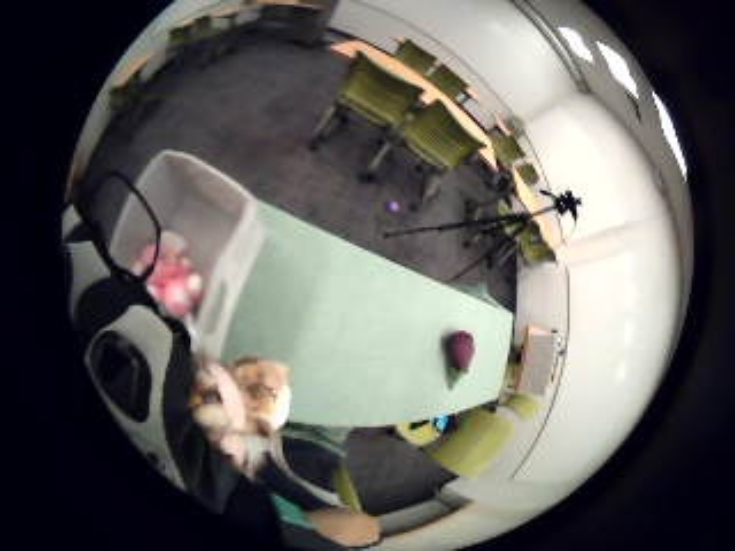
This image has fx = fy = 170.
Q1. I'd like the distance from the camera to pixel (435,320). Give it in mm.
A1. 467

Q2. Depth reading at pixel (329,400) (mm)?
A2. 309

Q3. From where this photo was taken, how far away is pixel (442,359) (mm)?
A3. 458

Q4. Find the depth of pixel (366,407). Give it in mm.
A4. 339

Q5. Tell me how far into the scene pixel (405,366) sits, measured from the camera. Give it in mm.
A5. 403

